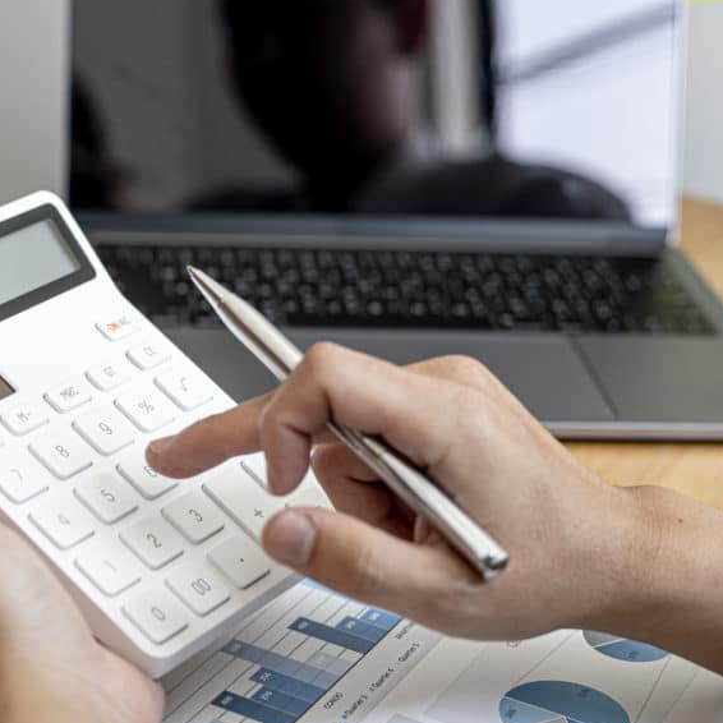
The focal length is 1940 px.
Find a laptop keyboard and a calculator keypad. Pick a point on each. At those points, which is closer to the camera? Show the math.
Laptop keyboard: pixel (410, 290), depth: about 81.9 cm
Calculator keypad: pixel (125, 494), depth: about 58.9 cm
Compare the depths: 58.9 < 81.9
Answer: calculator keypad
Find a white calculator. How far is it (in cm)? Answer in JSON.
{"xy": [64, 420], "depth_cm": 60.2}
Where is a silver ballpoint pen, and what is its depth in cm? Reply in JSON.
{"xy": [359, 441], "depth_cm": 55.4}
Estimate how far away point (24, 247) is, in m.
0.637
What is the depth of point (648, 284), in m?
0.842
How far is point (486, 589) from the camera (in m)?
0.545
